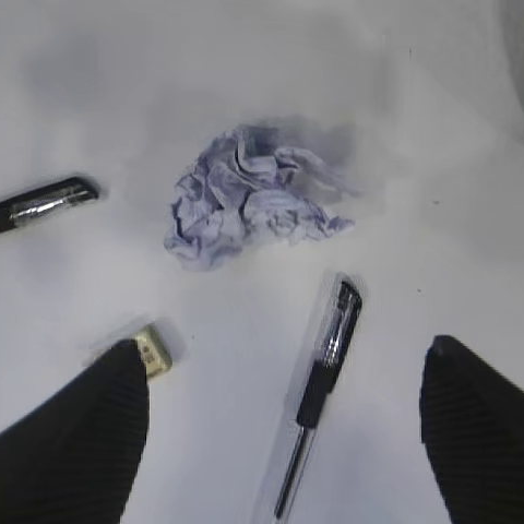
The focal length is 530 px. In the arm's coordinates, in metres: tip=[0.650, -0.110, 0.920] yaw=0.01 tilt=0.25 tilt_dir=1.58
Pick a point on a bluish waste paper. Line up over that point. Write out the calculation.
Bluish waste paper: at (248, 191)
Going straight down, the gripper lands at: (277, 247)
Error right in the image ≈ -0.012 m
Error up in the image ≈ 0.029 m
Image right, in the arm's axes = (cos(yaw), sin(yaw)) = (cos(0.01), sin(0.01)) = (1.000, 0.010)
Image up, in the arm's axes = (-sin(yaw), cos(yaw)) = (-0.010, 1.000)
Move = error right × image right + error up × image up = -0.012 × (1.000, 0.010) + 0.029 × (-0.010, 1.000) = (-0.012, 0.029) m
New position = tip + move = (0.650, -0.110) + (-0.012, 0.029) = (0.638, -0.081) m
Length of the move = √((-0.012)² + 0.029²) = 0.031 m
Already lined up (within 0.02 m)? 0.031 ≥ 0.02, so no
